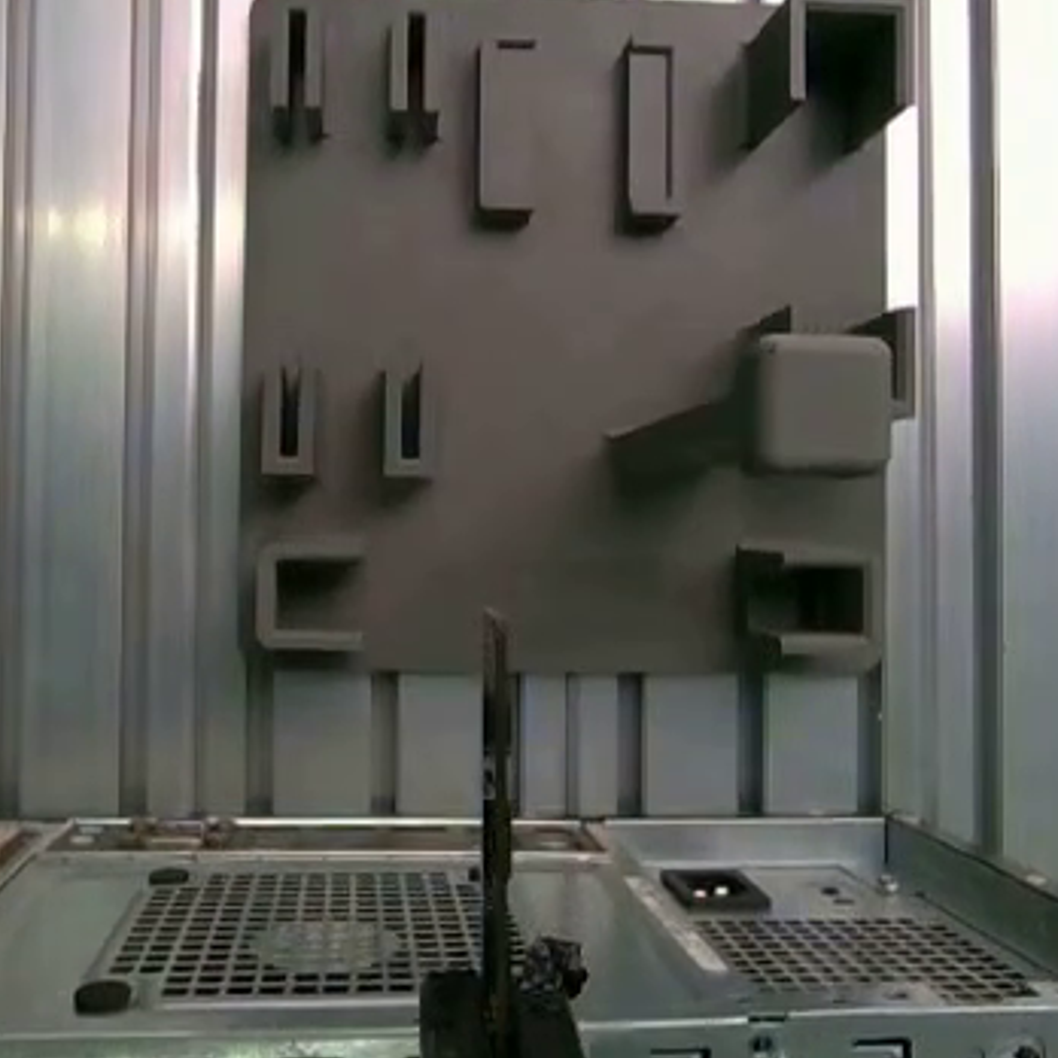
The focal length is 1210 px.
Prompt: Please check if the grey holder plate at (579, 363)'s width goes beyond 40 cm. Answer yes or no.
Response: no

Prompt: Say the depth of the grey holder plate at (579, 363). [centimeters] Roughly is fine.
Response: 38 cm

